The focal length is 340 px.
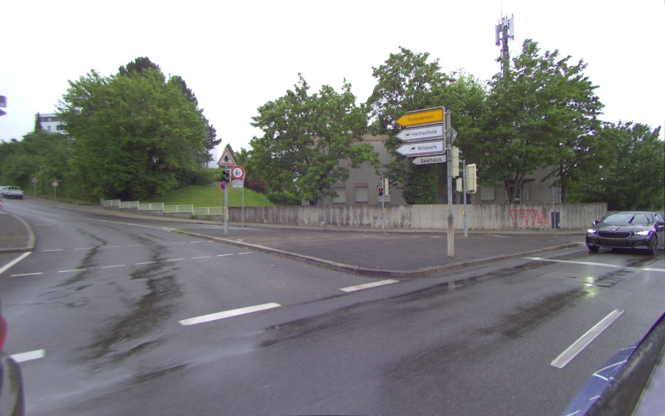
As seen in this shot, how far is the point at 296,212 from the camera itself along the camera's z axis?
26248mm

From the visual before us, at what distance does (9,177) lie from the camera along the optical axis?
67.7 metres

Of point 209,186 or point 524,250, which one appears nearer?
point 524,250

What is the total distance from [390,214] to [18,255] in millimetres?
20555

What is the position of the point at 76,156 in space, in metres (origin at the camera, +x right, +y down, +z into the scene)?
(-31.34, -5.68, 42.77)

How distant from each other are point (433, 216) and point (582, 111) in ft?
46.9

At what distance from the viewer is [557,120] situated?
79.1ft

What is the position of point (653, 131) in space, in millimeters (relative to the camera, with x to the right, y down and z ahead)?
(41475, -8930, 43900)

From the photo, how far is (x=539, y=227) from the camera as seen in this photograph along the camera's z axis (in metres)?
25.9

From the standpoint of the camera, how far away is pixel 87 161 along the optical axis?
3663cm

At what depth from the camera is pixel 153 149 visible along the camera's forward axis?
38.6m

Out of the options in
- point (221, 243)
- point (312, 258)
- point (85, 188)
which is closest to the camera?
point (312, 258)

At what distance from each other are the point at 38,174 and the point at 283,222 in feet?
164

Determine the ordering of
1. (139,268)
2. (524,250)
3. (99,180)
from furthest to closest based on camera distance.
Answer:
(99,180)
(524,250)
(139,268)

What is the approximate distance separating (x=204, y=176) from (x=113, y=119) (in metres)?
15.9

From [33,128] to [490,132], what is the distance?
88300 mm

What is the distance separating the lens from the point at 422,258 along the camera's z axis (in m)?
9.23

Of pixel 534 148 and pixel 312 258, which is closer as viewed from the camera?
pixel 312 258

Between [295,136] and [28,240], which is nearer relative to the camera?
[28,240]

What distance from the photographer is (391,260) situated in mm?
8757

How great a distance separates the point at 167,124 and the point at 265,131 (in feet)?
60.6

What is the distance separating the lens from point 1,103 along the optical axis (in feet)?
35.4

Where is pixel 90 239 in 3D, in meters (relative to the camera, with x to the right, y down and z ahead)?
(-9.63, 1.38, 13.96)
